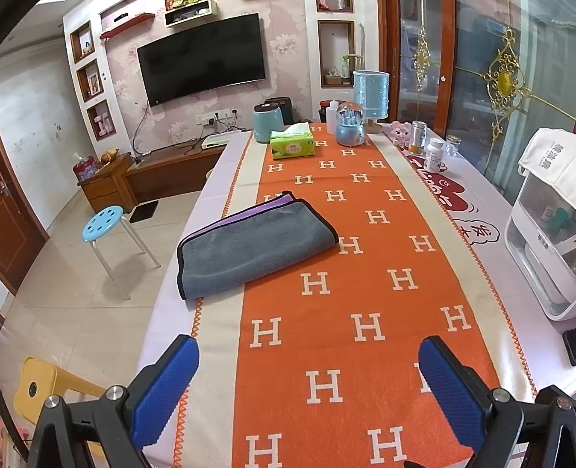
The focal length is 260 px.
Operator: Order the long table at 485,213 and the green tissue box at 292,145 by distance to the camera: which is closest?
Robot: long table
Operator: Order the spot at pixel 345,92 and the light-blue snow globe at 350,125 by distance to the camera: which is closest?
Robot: light-blue snow globe at 350,125
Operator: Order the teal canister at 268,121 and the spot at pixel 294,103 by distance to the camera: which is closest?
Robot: teal canister at 268,121
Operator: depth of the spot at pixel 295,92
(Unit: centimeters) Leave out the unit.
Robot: 210.0
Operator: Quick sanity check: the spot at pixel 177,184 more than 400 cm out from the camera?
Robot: no
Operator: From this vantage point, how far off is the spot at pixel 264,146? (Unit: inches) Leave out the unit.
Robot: 36.1
